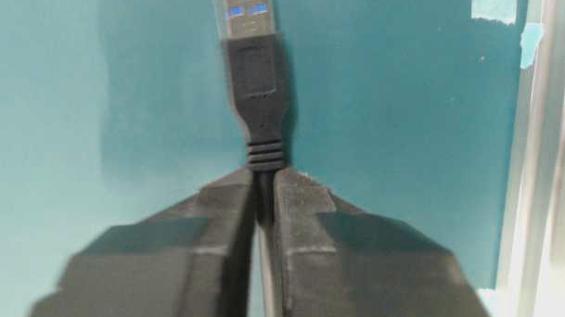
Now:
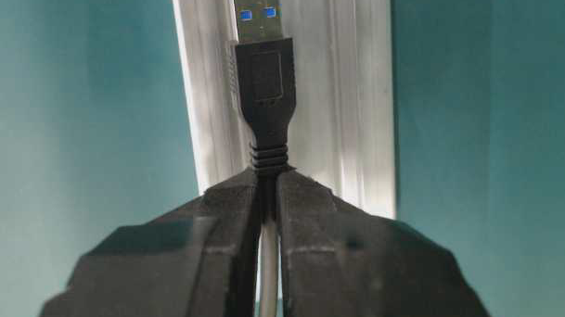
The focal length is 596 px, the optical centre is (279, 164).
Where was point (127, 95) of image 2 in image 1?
out of view
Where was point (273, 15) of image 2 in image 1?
moved
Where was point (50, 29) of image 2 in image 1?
out of view
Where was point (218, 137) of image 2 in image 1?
out of view
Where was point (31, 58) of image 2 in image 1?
out of view
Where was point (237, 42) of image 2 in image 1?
moved
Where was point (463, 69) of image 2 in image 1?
out of view
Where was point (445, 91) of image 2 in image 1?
out of view
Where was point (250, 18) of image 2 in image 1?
moved
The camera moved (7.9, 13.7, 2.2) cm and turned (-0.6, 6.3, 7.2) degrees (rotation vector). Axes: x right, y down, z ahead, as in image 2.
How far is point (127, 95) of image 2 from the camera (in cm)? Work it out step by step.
Same point in image 1: out of view, so can't triangulate
Depth by eye ≈ 18.8 cm
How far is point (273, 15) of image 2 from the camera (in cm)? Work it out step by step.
Same point in image 1: it moved, so can't triangulate
Depth by eye ≈ 15.0 cm
